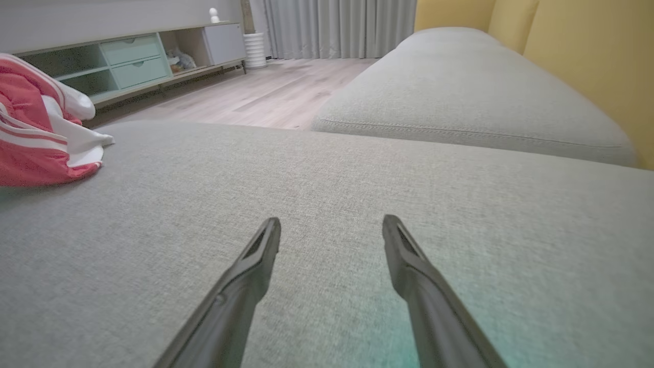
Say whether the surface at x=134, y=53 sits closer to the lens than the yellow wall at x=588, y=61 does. no
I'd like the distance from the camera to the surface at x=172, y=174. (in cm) 23.5 cm
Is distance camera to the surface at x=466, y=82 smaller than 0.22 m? no
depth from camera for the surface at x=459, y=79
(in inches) 21.6 in
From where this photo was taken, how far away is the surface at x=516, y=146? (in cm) 40.0 cm
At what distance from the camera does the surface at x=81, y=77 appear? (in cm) 171.5 cm
